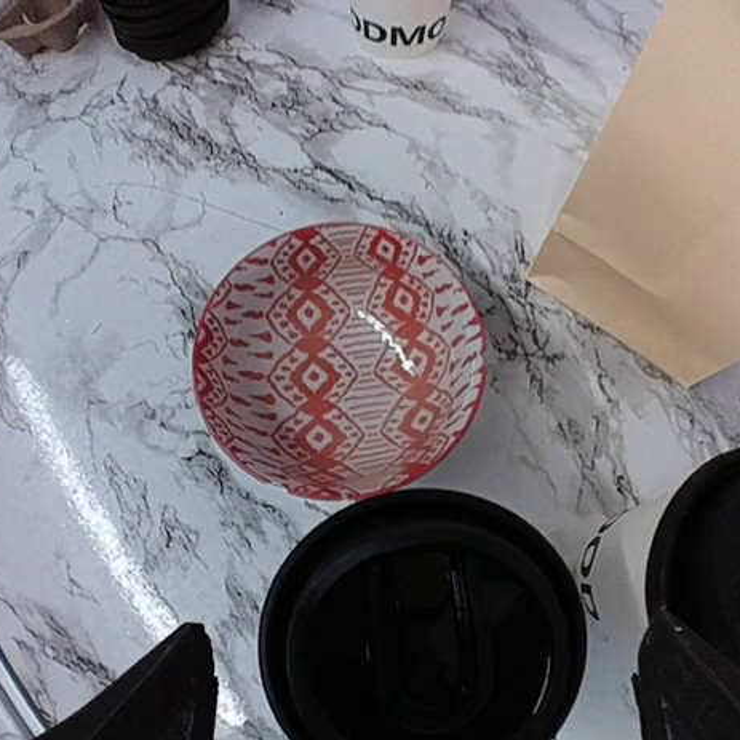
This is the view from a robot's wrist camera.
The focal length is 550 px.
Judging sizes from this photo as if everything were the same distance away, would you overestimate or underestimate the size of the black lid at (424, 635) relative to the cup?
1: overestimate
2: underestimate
1
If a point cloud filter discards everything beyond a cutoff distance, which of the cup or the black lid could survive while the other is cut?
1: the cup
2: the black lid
2
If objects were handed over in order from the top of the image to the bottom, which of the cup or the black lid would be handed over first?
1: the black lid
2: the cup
2
